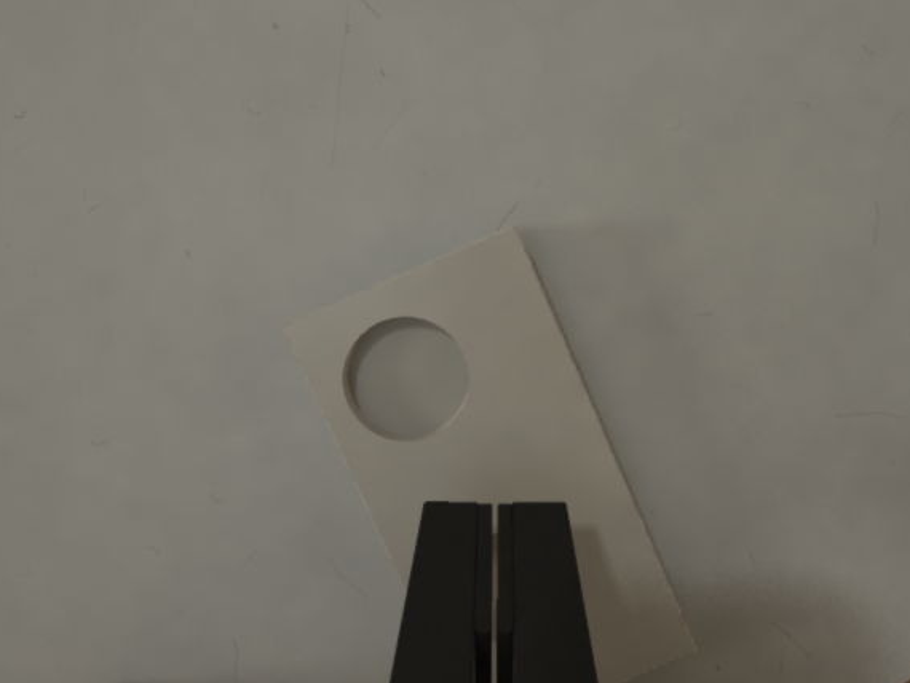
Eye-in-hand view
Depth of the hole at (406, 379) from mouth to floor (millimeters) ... 6 mm
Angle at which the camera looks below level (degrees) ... 84°
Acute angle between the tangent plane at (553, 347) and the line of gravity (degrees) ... 90°
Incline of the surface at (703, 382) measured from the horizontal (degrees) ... 0°
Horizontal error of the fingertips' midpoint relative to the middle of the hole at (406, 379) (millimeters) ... 31 mm
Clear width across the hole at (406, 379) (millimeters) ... 26 mm
